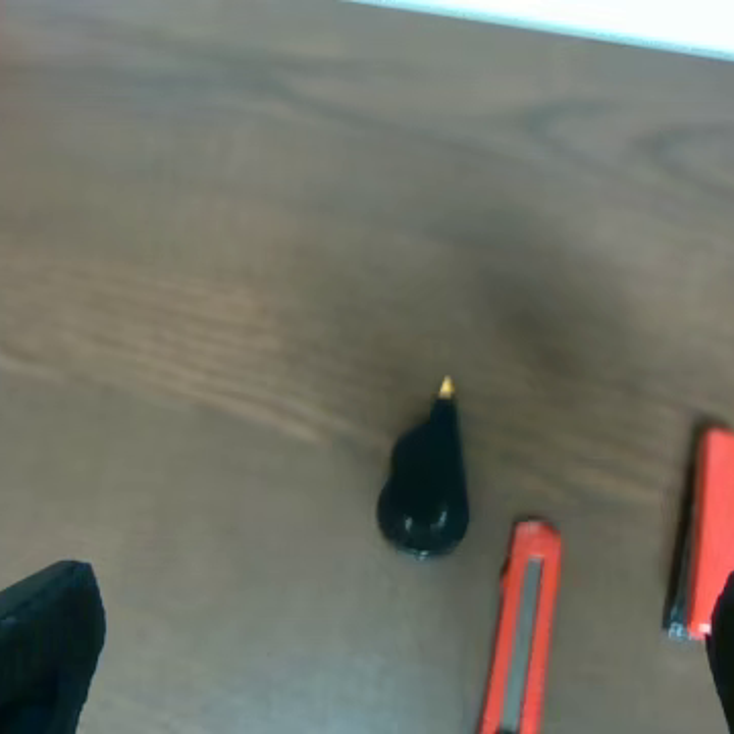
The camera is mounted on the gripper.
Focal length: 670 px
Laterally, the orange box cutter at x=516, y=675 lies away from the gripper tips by 54 mm to the right.
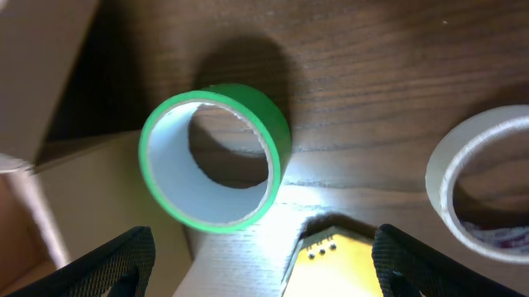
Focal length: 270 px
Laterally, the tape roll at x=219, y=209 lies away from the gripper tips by 30 mm to the left.
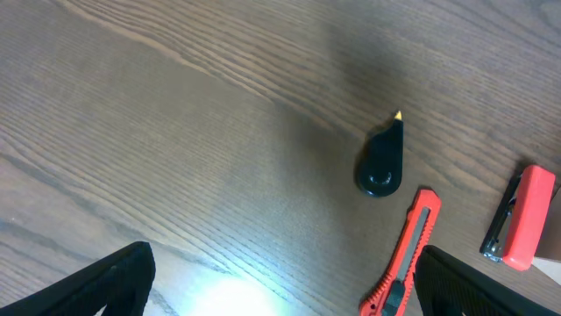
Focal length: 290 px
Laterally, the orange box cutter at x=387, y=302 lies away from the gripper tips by 102 mm to the right.
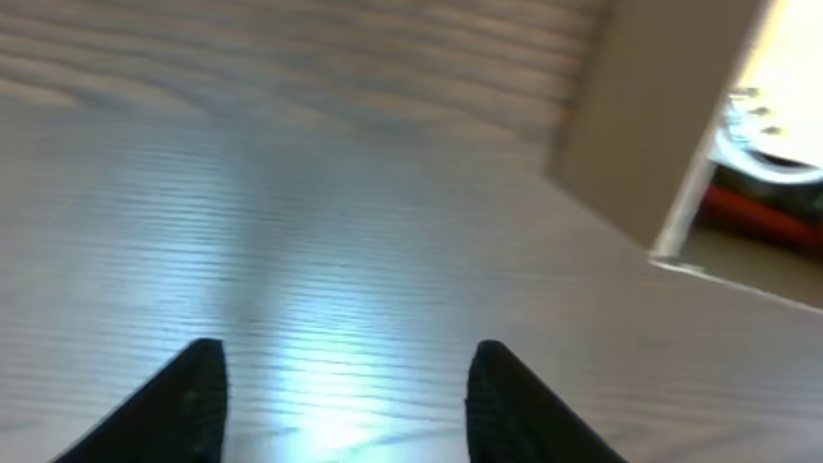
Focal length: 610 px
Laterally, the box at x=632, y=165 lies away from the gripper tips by 135 mm to the right.
